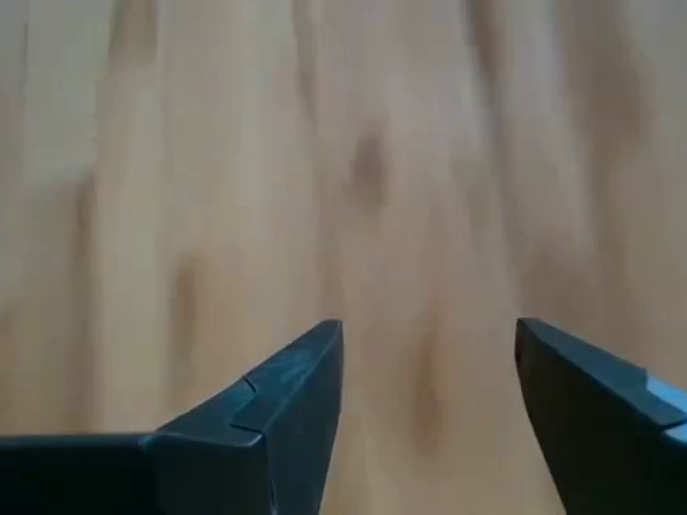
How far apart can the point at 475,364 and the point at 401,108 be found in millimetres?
139

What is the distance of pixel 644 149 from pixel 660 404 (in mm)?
208

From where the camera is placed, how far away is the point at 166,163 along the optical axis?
0.267 metres

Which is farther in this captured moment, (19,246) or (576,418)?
(19,246)

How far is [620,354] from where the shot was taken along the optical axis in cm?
20.7

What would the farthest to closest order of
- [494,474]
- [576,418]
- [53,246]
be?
1. [53,246]
2. [494,474]
3. [576,418]

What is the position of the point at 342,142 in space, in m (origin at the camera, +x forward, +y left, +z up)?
(0.251, 0.000, 0.062)

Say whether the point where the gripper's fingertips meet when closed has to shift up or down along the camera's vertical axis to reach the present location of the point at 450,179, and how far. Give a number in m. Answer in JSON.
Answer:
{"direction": "up", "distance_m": 0.059}

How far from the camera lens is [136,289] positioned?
0.257 m

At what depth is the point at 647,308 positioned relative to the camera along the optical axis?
0.684ft

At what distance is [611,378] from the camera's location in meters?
0.070

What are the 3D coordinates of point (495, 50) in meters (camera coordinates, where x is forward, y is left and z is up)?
(0.245, -0.083, 0.113)

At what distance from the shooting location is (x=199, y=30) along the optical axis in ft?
0.914

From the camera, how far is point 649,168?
0.720 feet

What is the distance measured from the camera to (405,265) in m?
0.233

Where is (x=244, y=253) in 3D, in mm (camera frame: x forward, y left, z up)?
(250, 51, 2)

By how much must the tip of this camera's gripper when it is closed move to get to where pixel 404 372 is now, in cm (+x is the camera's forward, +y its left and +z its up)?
(11.7, -0.8, -3.7)

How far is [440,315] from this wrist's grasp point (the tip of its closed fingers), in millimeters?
122

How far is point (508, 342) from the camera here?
0.714ft

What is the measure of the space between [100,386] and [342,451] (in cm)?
12.9

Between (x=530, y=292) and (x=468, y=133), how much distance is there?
89mm

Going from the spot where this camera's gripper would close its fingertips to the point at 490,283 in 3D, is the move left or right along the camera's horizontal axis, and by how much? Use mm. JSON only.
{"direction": "right", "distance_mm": 51}

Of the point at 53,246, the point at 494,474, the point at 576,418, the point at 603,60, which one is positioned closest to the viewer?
the point at 576,418

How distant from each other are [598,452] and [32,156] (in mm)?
316

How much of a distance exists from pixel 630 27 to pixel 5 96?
358 millimetres

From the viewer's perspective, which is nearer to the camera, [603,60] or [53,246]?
[603,60]

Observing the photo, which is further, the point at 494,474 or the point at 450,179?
the point at 450,179
